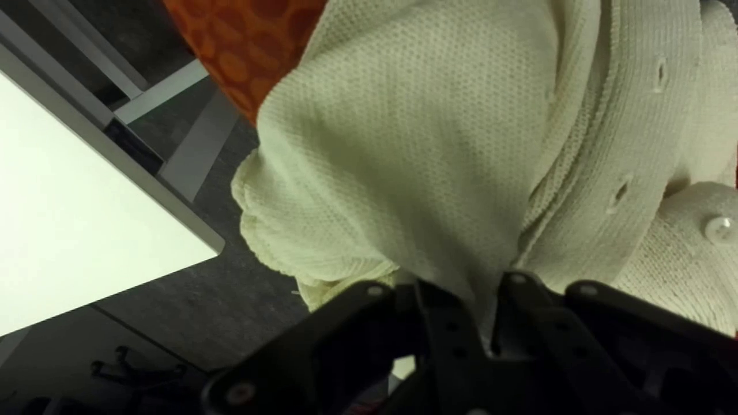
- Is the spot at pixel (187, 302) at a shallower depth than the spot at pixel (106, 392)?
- Yes
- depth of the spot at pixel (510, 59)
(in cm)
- Depth: 12.9 centimetres.
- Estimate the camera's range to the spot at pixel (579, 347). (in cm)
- Its depth is about 9.1 centimetres.
